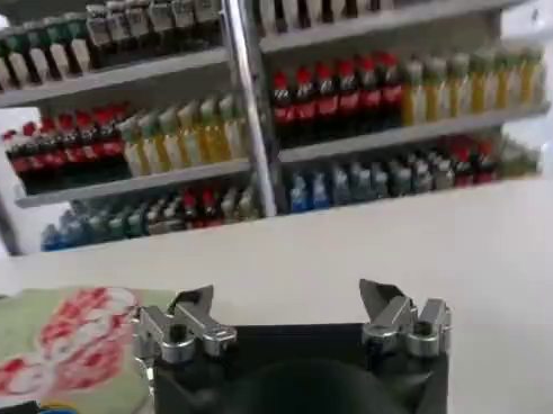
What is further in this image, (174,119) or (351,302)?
(174,119)

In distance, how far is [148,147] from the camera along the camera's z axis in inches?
51.33

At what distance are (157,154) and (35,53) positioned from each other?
50.4 centimetres

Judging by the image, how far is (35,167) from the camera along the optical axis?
1337 mm

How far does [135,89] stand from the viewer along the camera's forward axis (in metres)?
1.515

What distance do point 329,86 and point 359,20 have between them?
0.209 m

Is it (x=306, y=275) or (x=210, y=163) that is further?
(x=210, y=163)

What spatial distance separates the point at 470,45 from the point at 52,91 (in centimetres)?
154.9

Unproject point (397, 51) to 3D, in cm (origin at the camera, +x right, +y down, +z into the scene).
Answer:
(46.9, -60.6, 145.4)

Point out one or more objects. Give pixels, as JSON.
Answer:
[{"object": "shirt", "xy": [38, 350]}]

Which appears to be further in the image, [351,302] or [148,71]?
[148,71]

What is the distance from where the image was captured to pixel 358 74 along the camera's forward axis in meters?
1.230

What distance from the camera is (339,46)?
1.432m

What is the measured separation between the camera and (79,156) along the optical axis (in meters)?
1.320

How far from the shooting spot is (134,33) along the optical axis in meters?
1.211

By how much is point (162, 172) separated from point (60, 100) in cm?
63.7

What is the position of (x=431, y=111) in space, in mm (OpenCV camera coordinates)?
(511, -312, 1225)

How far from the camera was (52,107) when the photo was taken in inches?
62.41
